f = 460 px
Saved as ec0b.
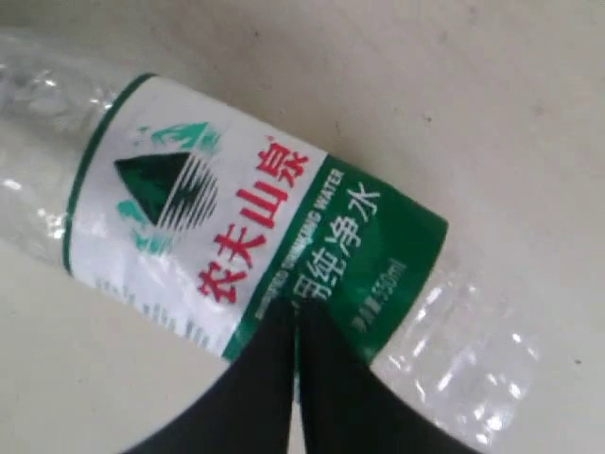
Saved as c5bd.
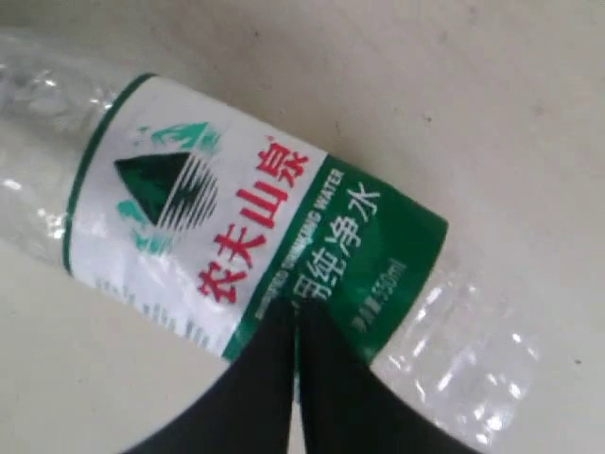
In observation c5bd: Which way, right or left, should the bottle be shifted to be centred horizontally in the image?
right

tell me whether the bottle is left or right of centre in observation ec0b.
left

